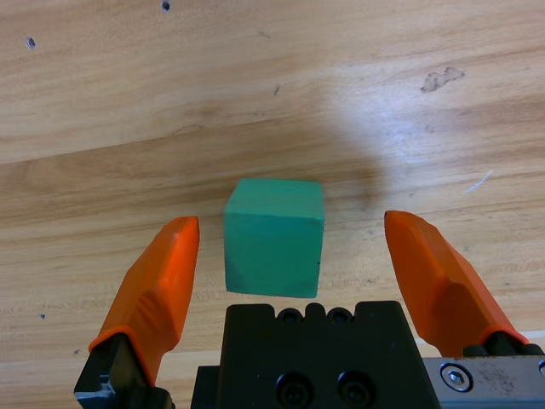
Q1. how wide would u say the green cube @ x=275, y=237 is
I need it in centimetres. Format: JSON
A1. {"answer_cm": 4.0}

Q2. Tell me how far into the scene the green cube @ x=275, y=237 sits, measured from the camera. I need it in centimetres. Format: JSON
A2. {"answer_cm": 13.5}

